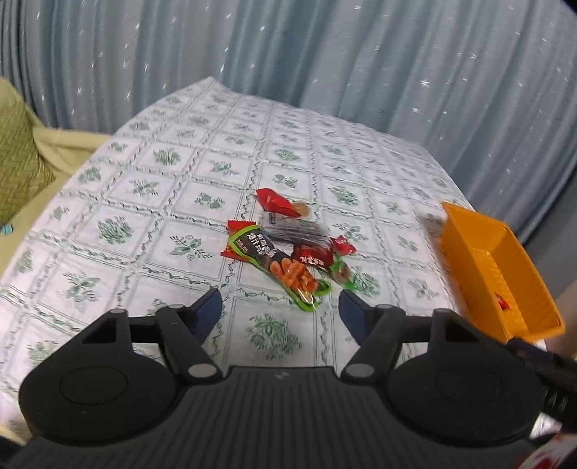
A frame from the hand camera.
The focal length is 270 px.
The distance between the lens and the spot at pixel [115, 92] is 29.2 inches.
Seen from the camera, the spot at pixel [122, 298] lies further off than the spot at pixel [93, 350] by about 6.5 inches.
Measured from the camera, the spot at pixel [466, 265] is 12.7 inches away.
Comparing how far the spot at pixel [400, 277] and the spot at pixel [430, 42] are from the camera, the nearer is the spot at pixel [400, 277].
The spot at pixel [318, 336] has a depth from the camera of 9.7 inches.
